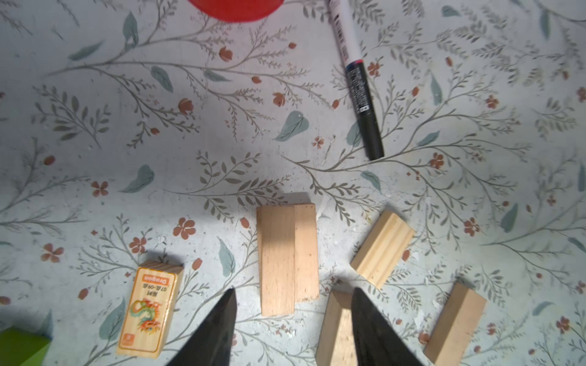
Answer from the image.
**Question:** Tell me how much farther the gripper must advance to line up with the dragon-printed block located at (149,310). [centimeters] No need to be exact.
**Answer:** 4 cm

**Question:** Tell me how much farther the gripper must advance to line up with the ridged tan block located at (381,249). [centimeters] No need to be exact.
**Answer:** 8 cm

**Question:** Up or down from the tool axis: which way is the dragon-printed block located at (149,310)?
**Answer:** down

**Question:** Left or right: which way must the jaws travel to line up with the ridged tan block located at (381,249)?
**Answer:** right

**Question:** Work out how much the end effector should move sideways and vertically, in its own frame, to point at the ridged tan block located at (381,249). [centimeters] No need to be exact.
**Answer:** 8 cm right, 4 cm down

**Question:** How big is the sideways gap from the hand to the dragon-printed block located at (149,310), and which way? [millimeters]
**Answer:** 105 mm left

